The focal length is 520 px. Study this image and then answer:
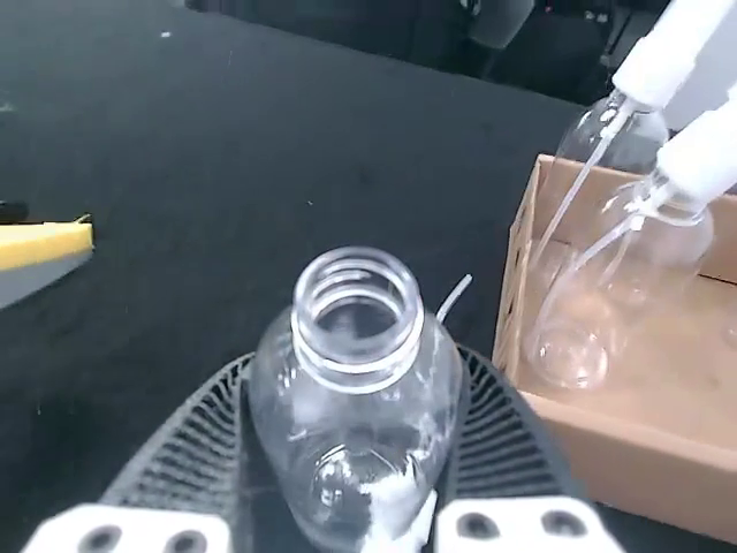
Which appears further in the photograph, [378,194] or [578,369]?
[378,194]

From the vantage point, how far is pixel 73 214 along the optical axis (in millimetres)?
273

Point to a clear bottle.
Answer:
[351,380]

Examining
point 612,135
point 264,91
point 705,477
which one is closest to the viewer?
point 705,477

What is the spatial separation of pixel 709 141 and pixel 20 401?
260 mm

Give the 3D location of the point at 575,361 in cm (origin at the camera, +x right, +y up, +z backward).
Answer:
(9.5, -4.0, -23.3)

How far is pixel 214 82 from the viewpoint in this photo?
35.8cm

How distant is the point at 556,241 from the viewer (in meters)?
0.26

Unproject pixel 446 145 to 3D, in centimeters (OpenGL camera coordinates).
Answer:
(5.3, 7.8, -32.7)

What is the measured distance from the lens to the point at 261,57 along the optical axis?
381 millimetres

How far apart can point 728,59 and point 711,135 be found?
1328 mm

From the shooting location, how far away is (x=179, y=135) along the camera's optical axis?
0.32 m

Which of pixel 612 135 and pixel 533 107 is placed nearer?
pixel 612 135

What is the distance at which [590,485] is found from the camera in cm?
18.7

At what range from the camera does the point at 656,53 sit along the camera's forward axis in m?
0.19

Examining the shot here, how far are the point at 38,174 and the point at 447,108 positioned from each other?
250mm

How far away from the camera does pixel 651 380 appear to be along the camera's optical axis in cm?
23.0

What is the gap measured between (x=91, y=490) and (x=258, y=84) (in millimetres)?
268
